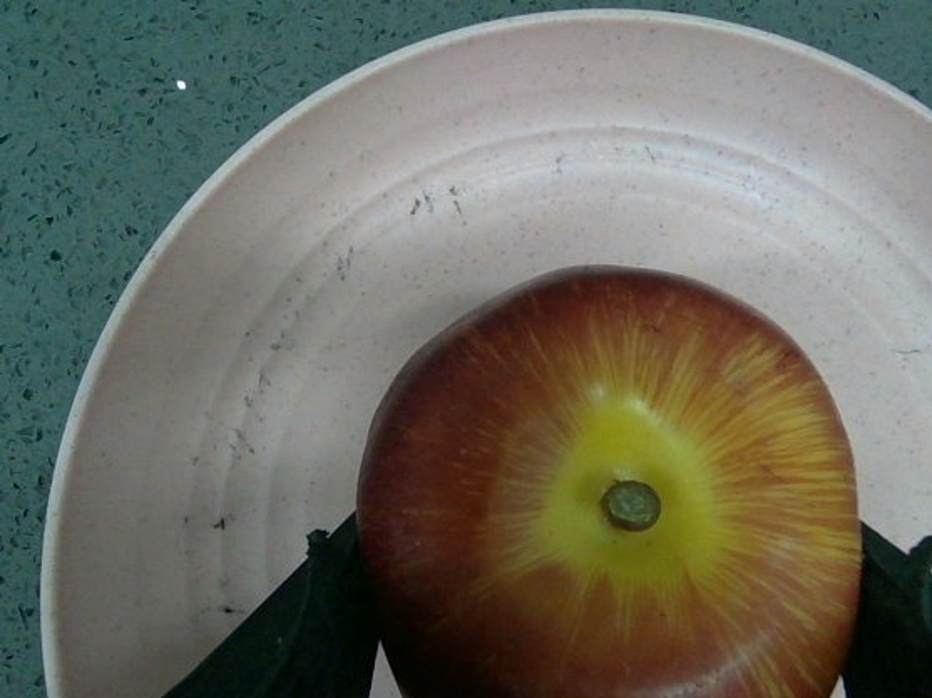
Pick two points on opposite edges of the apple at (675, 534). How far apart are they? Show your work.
Actual span ≈ 6.2 cm
Endpoints: (362, 534), (859, 534)
Span in pixels = 859 − 362 = 497 px
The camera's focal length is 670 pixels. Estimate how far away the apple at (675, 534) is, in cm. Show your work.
Distance = focal length × actual span ÷ span in pixels = 670 × 6.2 ÷ 497 = 8.4 cm
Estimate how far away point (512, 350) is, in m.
0.083
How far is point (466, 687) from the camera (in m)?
0.077
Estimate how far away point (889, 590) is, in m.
0.081
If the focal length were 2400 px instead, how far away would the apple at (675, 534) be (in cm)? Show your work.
Distance = focal length × actual span ÷ span in pixels = 2400 × 6.2 ÷ 497 = 29.9 cm
